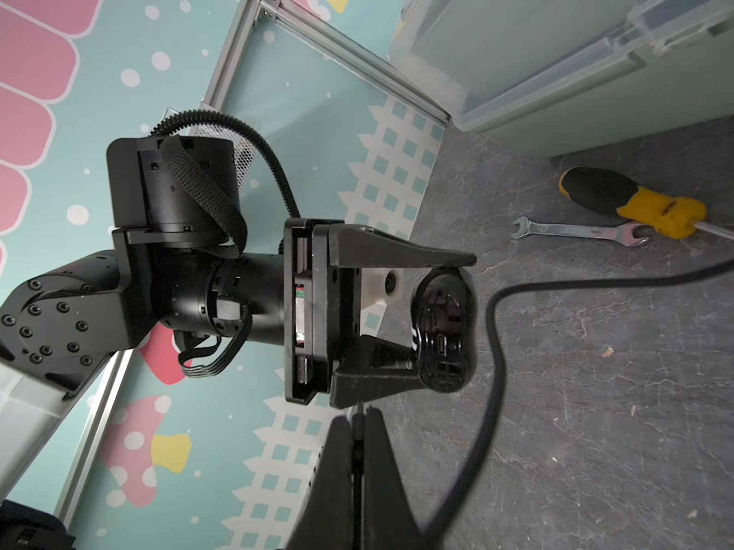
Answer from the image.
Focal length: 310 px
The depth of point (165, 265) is 0.20 metres.
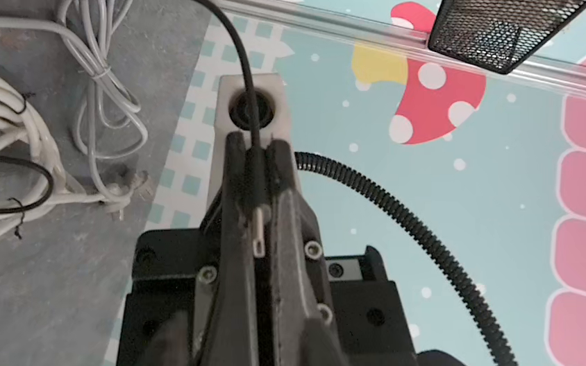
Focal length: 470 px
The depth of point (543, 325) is 0.79 metres.
